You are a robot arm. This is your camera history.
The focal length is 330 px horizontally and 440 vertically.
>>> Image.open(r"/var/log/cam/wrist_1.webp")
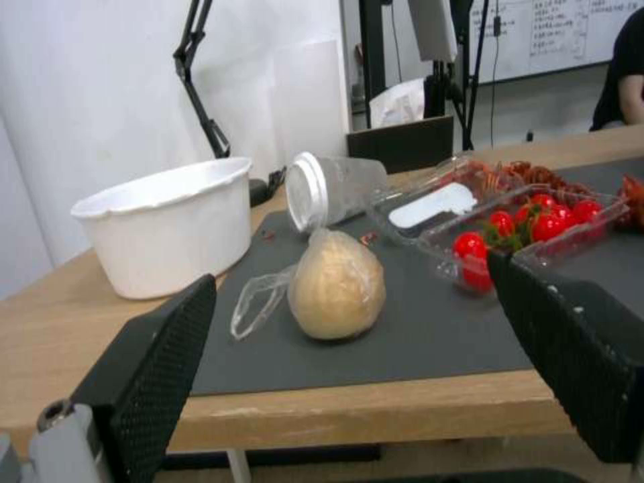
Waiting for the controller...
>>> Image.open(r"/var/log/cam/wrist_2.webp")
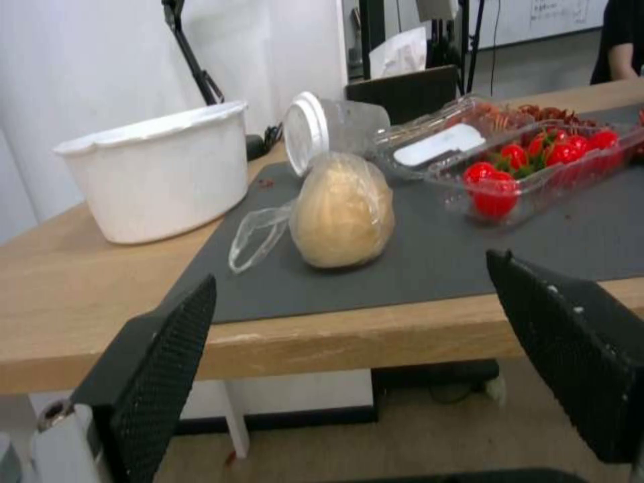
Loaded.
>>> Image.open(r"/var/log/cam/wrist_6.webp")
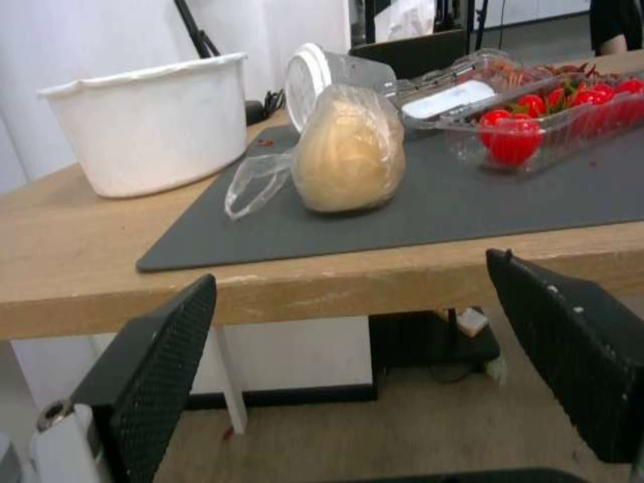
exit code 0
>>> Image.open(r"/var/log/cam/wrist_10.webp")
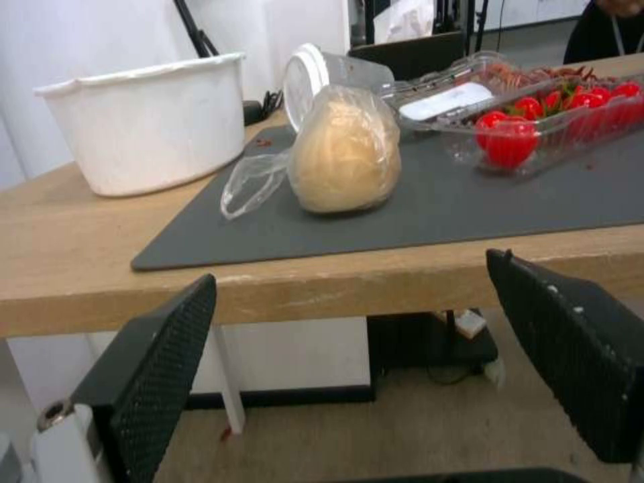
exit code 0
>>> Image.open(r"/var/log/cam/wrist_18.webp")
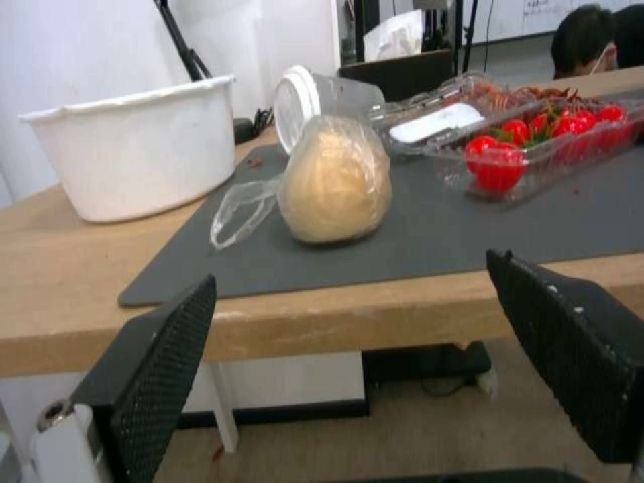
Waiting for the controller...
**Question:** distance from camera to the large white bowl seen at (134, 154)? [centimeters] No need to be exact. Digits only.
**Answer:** 32

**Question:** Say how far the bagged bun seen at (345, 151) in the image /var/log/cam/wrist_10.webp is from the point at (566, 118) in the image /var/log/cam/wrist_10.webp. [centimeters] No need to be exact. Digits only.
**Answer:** 16

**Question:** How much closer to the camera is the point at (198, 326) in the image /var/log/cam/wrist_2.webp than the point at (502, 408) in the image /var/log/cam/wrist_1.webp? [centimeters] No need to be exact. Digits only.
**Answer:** 9

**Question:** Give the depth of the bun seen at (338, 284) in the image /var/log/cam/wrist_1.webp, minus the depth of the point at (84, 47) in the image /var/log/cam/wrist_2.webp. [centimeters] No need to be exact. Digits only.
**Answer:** -52

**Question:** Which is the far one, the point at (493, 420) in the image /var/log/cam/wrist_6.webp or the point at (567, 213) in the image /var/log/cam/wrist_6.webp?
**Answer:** point at (493, 420) in the image /var/log/cam/wrist_6.webp

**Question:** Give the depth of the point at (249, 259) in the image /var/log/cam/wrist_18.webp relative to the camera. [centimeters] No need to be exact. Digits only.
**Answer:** 23

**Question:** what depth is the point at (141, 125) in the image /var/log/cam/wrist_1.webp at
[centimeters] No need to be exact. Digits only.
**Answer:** 83

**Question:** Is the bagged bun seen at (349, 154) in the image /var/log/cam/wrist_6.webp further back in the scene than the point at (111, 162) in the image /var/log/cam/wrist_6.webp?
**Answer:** no

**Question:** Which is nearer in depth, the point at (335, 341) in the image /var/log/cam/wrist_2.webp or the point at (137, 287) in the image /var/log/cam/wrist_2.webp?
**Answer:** point at (335, 341) in the image /var/log/cam/wrist_2.webp

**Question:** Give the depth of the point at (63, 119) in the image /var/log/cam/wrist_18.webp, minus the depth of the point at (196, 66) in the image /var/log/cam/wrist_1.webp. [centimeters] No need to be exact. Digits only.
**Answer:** -50

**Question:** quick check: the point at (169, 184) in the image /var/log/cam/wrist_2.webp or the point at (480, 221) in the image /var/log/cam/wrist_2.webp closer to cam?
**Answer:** point at (480, 221) in the image /var/log/cam/wrist_2.webp

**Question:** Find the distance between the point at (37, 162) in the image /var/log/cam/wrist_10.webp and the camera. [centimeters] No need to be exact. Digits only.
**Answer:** 87

